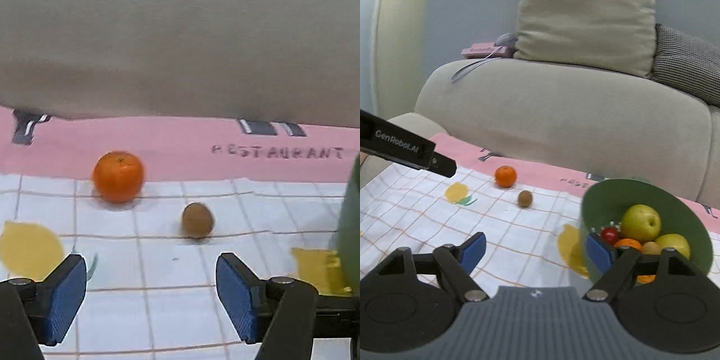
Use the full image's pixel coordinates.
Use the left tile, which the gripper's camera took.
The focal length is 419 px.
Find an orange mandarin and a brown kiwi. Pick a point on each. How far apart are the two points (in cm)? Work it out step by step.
Orange mandarin: at (117, 176), depth ~ 33.9 cm
Brown kiwi: at (197, 220), depth ~ 32.3 cm
Gap across the image ~ 7.2 cm
Depth gap = 33.9 - 32.3 = 1.6 cm
Straight-line distance = sqrt(gap across the image**2 + depth gap**2) = sqrt(7.2**2 + 1.6**2) = 7.4 cm
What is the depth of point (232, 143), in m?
0.444
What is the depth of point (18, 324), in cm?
8.0
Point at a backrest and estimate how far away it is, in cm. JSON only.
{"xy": [121, 2], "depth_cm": 44.2}
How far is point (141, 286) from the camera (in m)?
0.291
